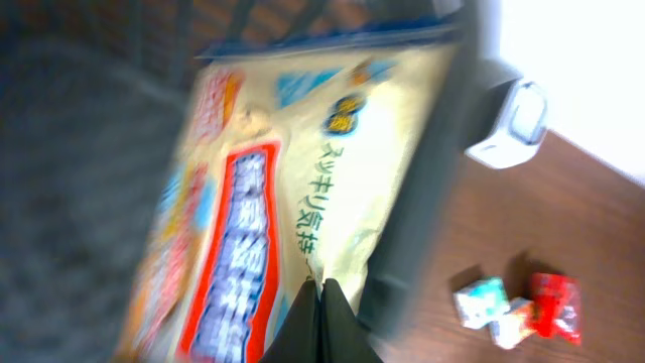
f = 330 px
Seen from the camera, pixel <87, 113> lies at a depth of 30.0 centimeters.
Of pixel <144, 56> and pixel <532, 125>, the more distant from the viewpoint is pixel <532, 125>.
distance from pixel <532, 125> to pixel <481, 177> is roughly 10.8 centimeters
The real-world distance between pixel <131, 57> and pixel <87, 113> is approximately 7.1 centimeters.
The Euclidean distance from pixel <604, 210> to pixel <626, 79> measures 32.3 centimeters.
